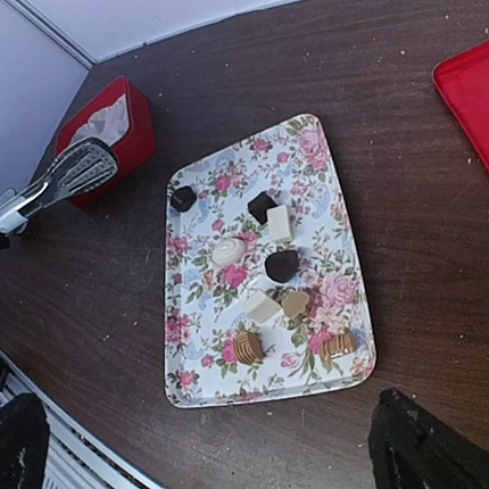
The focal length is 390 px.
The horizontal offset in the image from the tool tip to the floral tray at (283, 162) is 8.9 cm right.
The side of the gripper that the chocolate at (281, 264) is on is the right.
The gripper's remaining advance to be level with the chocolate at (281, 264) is 24.1 cm.
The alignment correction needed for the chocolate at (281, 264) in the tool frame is 7.1 cm right and 9.7 cm down.
